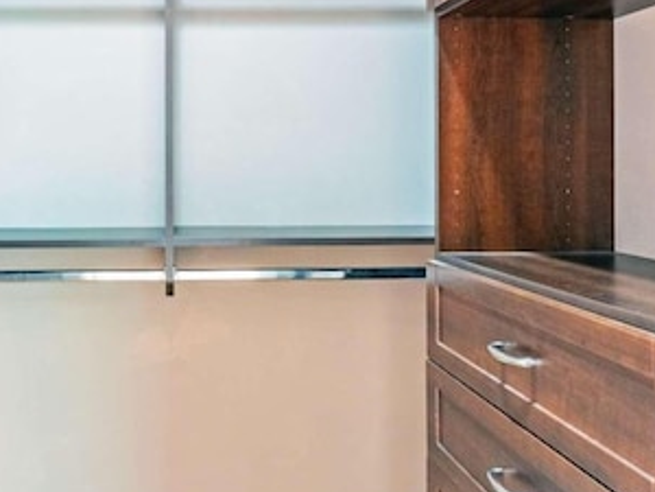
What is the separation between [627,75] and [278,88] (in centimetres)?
94

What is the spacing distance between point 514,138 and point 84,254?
117cm

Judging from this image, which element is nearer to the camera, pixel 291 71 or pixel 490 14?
pixel 490 14

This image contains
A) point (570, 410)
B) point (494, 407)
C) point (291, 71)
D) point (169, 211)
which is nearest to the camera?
point (570, 410)

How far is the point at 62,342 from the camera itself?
2.28 meters

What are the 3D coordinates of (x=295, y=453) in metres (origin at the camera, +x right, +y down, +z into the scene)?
(-0.09, 0.55, 2.41)

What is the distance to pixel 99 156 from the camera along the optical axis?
2244mm

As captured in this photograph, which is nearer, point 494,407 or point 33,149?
point 494,407

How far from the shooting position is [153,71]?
7.36 feet

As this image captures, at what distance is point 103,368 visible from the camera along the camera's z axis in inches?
90.9

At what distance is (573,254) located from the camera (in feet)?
5.50

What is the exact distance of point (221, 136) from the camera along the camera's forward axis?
230 centimetres

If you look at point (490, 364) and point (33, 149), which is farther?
point (33, 149)

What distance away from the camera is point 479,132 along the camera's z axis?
1628 mm

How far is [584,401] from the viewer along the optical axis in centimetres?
112

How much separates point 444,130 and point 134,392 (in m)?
1.18

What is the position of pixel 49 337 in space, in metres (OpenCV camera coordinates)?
(-0.73, 0.24, 2.27)

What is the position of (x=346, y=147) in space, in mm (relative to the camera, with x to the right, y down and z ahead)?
(46, -264, 2362)

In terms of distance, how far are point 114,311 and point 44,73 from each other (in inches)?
25.7

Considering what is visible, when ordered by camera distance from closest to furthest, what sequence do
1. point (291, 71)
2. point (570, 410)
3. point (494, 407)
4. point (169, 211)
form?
point (570, 410)
point (494, 407)
point (169, 211)
point (291, 71)

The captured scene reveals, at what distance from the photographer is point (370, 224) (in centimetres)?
239

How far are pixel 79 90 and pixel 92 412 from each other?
0.85 meters

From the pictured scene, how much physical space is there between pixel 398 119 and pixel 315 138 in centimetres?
23
